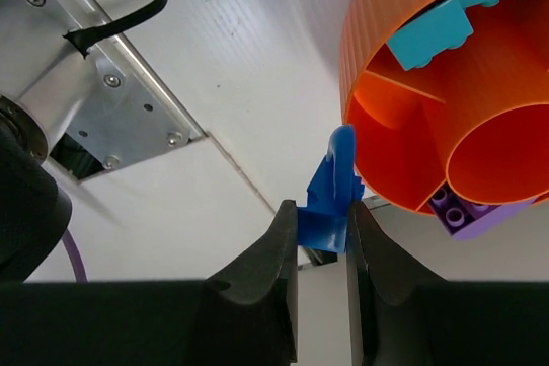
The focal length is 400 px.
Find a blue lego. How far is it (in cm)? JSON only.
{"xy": [334, 188], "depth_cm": 14.7}
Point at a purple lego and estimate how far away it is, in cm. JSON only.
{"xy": [467, 220], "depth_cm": 21.2}
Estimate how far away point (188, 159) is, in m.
0.317
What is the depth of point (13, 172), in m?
0.160
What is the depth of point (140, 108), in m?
0.259
